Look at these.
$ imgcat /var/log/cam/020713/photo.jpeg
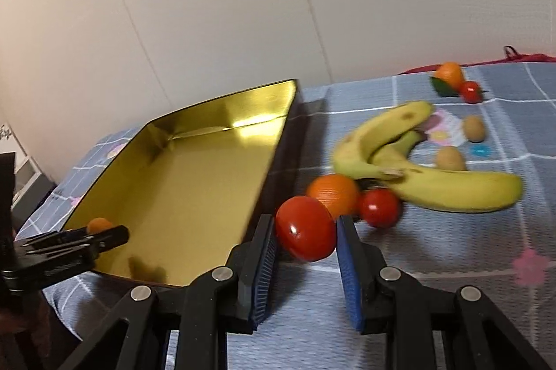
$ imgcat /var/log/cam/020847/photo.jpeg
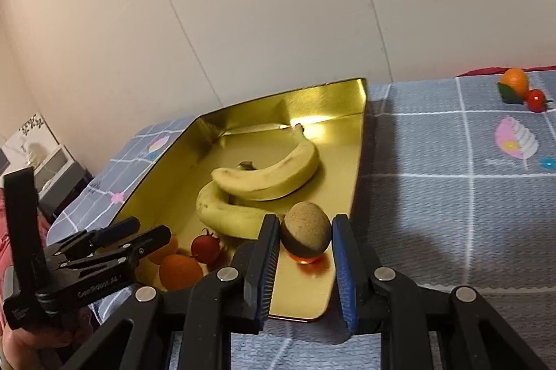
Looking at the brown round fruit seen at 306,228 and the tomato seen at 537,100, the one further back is the tomato.
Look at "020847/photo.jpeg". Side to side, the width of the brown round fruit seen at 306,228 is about 24 mm.
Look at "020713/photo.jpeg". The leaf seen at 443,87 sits 292 mm from the camera.
